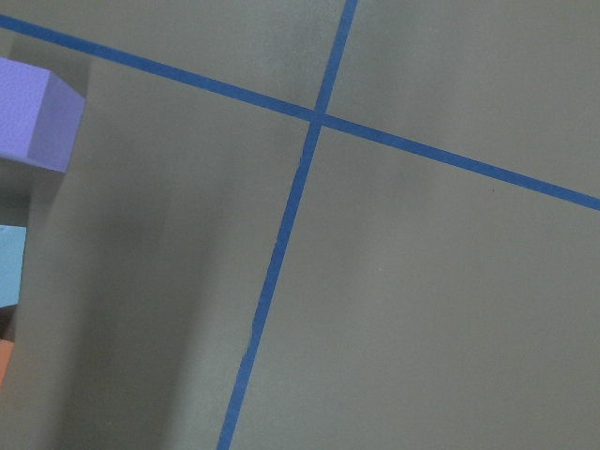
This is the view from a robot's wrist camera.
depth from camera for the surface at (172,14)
around 349 mm
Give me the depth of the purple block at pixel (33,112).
around 280 mm
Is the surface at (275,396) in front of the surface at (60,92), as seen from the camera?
nope
